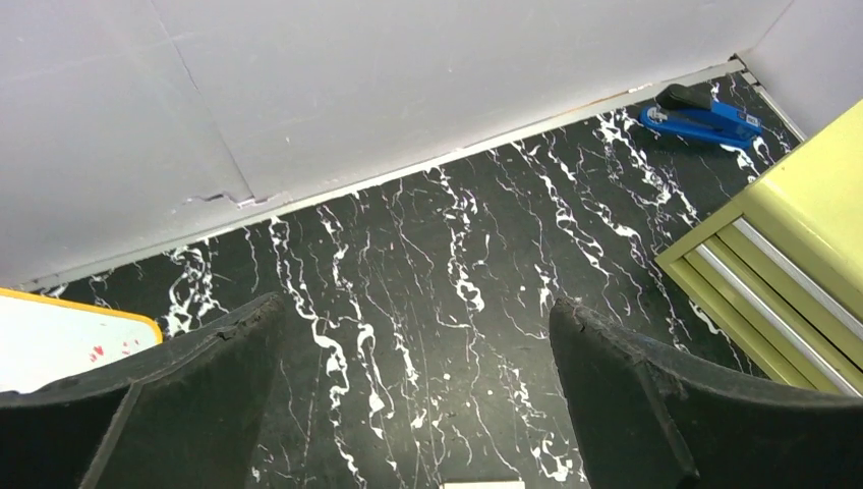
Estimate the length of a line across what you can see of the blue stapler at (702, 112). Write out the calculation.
Real size: about 6.0 cm
Edges: (697, 138), (706, 94)
Size in the image = sqrt((706 - 697)^2 + (138 - 94)^2) = 45 px
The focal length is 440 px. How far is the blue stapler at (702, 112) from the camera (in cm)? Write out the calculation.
Distance = focal length * real size / size in the image = 440 * 6.0 / 45 = 58.7 cm
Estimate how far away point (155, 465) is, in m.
0.077
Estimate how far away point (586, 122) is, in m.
0.624
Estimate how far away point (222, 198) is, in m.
0.523
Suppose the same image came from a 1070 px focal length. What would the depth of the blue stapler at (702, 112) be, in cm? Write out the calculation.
Distance = focal length * real size / size in the image = 1070 * 6.0 / 45 = 142.7 cm
